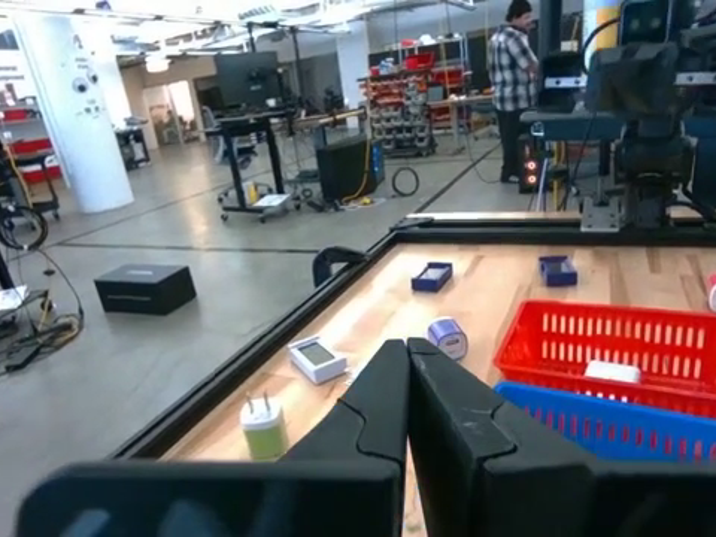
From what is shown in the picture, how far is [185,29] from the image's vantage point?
512.8cm

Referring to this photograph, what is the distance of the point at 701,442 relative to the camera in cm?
25.7

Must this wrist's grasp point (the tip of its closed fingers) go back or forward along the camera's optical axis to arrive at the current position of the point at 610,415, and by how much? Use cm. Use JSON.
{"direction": "forward", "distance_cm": 16.9}

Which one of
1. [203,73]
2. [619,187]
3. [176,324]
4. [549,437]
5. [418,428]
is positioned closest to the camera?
[549,437]

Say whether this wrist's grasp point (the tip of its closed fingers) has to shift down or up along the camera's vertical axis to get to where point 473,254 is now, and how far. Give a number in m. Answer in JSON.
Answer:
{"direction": "up", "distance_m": 0.040}

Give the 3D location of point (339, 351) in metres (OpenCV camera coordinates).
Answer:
(-0.019, 0.085, 0.494)

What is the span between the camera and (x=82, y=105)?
4994 millimetres

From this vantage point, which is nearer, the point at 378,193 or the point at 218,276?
the point at 218,276

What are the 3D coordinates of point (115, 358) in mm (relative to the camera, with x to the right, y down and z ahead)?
(-1182, 441, 2350)

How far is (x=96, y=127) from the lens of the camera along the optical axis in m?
5.100

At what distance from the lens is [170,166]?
6.127m

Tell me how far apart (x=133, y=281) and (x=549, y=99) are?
2.775m

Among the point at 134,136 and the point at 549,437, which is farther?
the point at 134,136

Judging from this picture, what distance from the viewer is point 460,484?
6.6 cm

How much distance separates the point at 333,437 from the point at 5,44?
6497mm

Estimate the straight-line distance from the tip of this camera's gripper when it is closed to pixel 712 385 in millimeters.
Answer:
347

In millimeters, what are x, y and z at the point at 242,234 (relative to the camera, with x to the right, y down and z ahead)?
(-969, -280, 4065)

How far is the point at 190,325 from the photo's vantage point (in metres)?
2.580

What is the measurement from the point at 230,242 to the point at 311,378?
11.916 feet

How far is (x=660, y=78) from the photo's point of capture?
0.427 metres

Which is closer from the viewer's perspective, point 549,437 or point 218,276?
point 549,437

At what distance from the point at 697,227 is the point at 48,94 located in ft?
18.851

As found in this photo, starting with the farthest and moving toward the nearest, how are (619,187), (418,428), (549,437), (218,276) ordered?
(218,276), (619,187), (418,428), (549,437)

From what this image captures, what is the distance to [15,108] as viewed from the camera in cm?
499.8

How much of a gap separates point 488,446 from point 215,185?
5.945 metres

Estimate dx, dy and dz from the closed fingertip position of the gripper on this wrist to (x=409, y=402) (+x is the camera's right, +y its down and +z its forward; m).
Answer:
(-0.003, 0.002, -0.031)

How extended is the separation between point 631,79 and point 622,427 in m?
0.310
